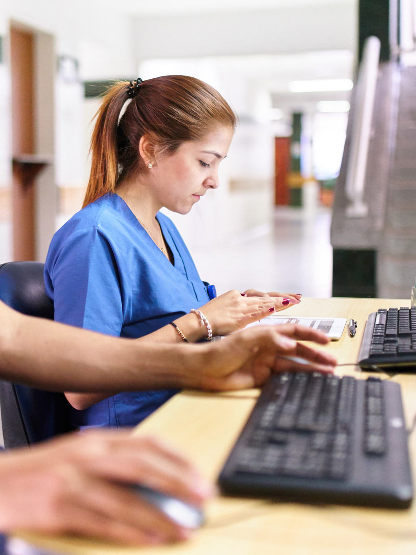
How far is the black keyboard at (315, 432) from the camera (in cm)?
74.8
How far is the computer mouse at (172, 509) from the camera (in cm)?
58.0
